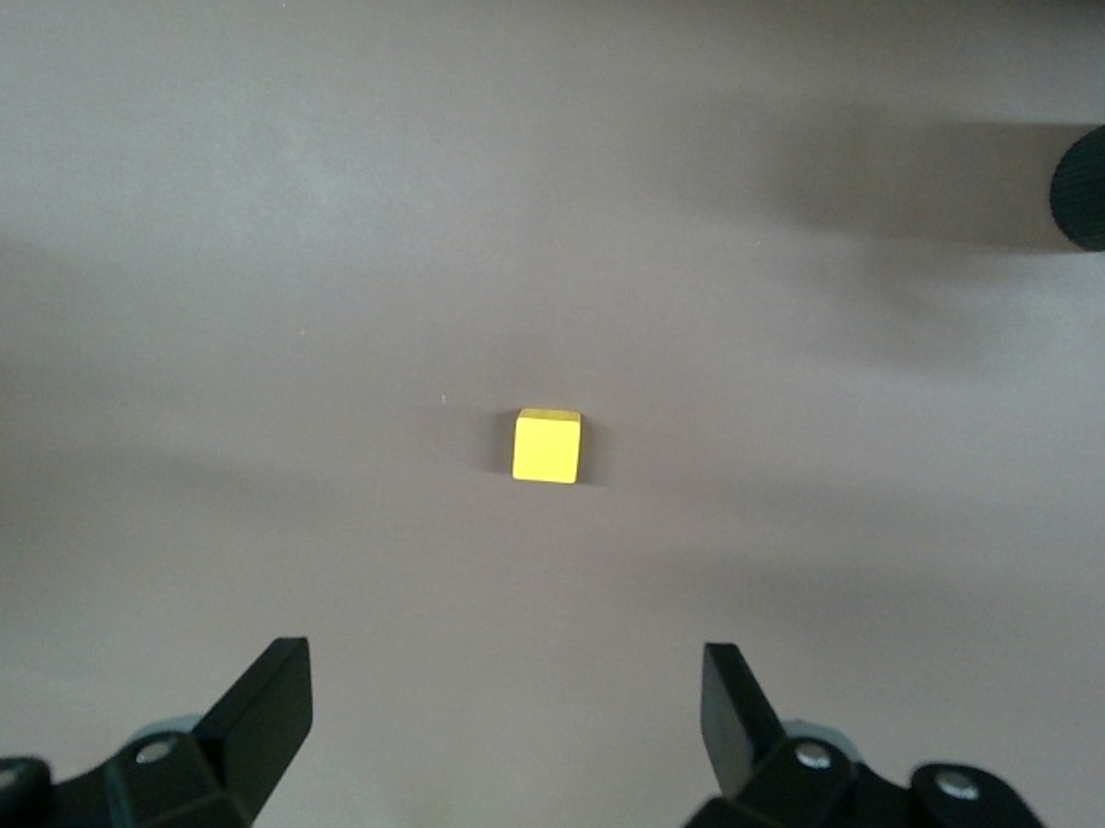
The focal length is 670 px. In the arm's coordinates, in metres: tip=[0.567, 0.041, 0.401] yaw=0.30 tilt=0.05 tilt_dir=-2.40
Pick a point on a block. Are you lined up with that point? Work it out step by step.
Block: pixel (548, 445)
Spot straight below the gripper: (561, 430)
Error right in the image ≈ -0.010 m
Error up in the image ≈ -0.012 m
Image right, in the arm's axes = (cos(yaw), sin(yaw)) = (cos(0.30), sin(0.30)) = (0.955, 0.296)
Image up, in the arm's axes = (-sin(yaw), cos(yaw)) = (-0.296, 0.955)
Move = error right × image right + error up × image up = -0.010 × (0.955, 0.296) + (-0.012) × (-0.296, 0.955) = (-0.006, -0.014) m
Target = tip + move = (0.567, 0.041) + (-0.006, -0.014) = (0.561, 0.027) m
Distance to move = √((-0.006)² + (-0.014)²) = 0.015 m
Lined up (within 0.02 m)? 0.015 < 0.02, so yes
